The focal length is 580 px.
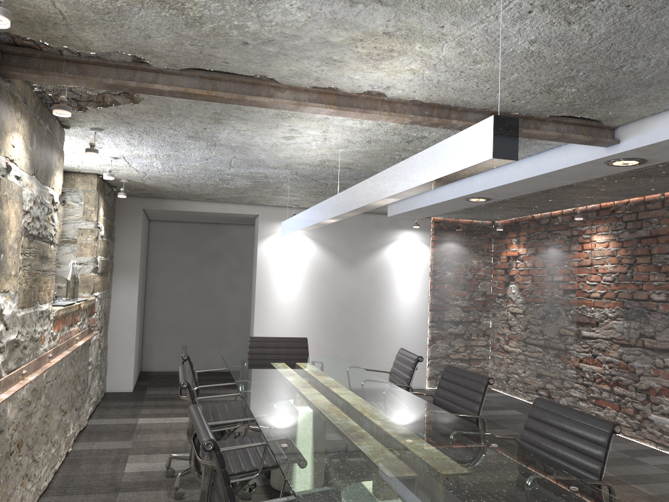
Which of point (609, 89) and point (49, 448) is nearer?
point (609, 89)

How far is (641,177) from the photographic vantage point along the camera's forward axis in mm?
4001

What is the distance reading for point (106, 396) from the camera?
6.06m

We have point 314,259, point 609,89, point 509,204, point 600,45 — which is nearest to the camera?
point 600,45

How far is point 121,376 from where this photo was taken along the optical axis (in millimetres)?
6303

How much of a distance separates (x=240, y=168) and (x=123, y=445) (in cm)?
228

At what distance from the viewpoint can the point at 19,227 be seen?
259 cm

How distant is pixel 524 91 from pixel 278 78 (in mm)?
1064

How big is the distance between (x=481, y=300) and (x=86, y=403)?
386 centimetres

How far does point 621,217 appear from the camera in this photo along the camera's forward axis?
13.6 feet

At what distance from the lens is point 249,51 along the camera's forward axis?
7.15ft

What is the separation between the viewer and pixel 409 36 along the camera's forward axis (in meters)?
2.00

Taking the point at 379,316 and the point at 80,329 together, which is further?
the point at 379,316

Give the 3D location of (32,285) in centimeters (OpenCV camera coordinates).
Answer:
(-151, 17, 290)

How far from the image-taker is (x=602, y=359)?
4.27 meters

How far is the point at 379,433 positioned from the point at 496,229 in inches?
154

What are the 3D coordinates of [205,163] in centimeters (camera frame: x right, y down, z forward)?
(-98, -66, 438)

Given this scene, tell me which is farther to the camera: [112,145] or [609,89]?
[112,145]

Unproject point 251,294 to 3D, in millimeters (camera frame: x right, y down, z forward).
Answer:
(-1160, 605, 8067)

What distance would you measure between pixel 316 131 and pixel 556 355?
2882 millimetres

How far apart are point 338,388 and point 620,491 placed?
2108 mm

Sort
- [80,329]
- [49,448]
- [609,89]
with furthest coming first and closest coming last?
[80,329]
[49,448]
[609,89]

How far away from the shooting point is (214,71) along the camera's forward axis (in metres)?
2.51
